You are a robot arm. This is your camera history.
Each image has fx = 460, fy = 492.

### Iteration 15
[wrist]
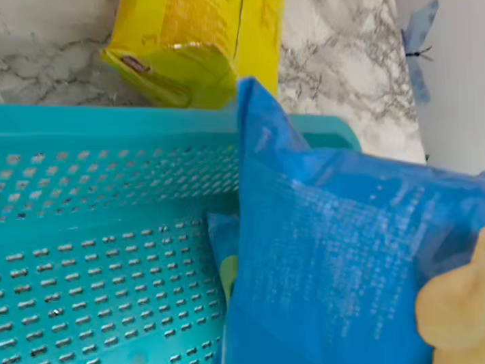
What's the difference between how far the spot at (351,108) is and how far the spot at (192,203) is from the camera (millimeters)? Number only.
211
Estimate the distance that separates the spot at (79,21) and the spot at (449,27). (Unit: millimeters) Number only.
580
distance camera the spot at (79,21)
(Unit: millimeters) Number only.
343
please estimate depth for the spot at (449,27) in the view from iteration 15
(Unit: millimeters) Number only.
722

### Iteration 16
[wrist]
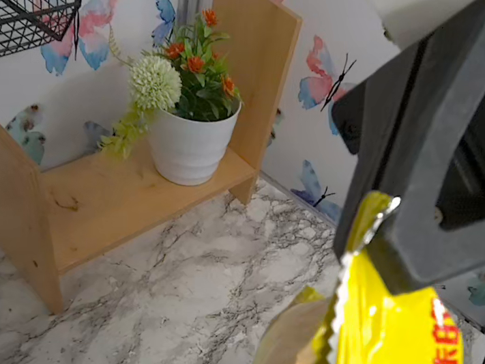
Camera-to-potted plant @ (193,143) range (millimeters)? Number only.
631
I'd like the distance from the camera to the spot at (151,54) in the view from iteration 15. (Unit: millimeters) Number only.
304
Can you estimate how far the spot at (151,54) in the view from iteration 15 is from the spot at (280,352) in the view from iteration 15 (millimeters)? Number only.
190
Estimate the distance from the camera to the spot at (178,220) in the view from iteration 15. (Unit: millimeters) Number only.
357
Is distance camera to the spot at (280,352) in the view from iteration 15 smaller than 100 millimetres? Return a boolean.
false
